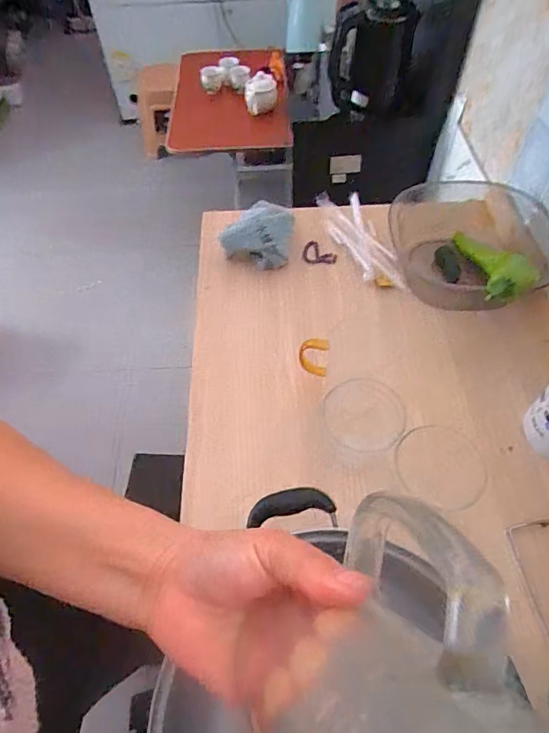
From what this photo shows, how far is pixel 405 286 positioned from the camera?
671mm

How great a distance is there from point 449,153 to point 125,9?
2149mm

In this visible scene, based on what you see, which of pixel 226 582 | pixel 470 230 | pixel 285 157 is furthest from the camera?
pixel 285 157

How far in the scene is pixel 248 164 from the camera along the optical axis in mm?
2021

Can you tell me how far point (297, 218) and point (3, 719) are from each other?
0.716 meters

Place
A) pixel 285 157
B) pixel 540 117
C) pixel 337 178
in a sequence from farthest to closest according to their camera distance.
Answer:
pixel 285 157
pixel 337 178
pixel 540 117

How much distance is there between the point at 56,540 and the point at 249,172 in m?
2.068

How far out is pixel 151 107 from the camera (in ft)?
7.025

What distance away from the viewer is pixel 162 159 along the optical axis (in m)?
2.121

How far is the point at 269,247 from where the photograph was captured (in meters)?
0.680

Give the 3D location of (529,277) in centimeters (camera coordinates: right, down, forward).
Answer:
(33.4, -11.7, 60.2)

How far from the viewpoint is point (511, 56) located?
0.780 meters

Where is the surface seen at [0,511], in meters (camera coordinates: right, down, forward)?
(-0.140, 0.074, 0.235)

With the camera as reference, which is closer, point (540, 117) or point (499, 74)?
point (540, 117)

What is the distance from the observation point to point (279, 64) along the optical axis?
65.60 inches

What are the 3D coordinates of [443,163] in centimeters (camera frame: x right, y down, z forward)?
(37.8, -45.4, 102.7)

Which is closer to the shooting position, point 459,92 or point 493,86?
point 493,86

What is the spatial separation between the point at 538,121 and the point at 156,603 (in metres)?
0.809

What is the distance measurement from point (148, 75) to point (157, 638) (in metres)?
2.388

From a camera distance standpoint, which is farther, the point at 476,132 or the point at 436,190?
the point at 476,132

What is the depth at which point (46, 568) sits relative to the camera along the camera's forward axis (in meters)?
0.233

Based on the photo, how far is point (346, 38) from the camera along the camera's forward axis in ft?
3.418

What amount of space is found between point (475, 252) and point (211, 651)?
2.062ft
